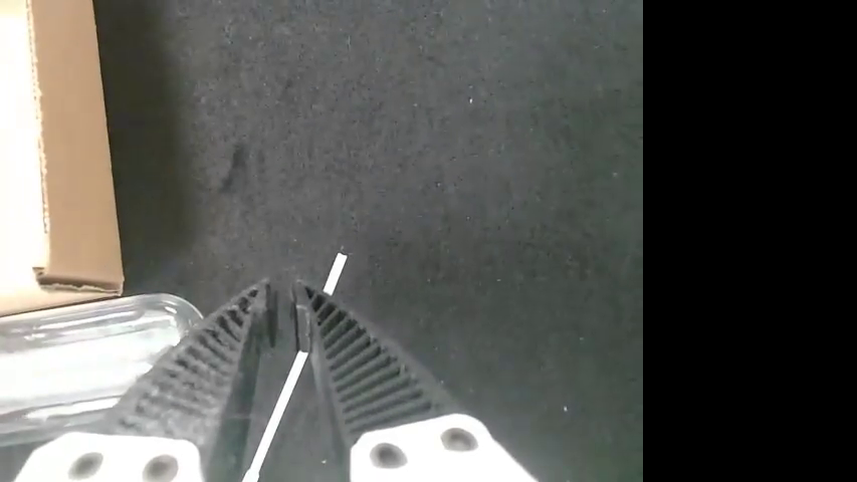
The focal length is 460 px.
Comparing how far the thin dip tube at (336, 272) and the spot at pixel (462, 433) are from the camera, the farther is the thin dip tube at (336, 272).
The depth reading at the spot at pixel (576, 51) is 18.2 centimetres.
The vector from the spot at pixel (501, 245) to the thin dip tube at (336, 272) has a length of 6.3 centimetres.
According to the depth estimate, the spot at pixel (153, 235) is 18.1 centimetres from the camera.
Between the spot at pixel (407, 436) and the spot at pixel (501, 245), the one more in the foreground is the spot at pixel (407, 436).
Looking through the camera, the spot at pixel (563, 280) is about 16.8 centimetres away.
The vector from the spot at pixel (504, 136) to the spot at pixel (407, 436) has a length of 13.7 centimetres.
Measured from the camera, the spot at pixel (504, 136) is 17.9 centimetres away.
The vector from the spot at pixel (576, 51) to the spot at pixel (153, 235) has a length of 18.3 centimetres.
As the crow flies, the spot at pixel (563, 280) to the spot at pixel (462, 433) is 11.1 centimetres.
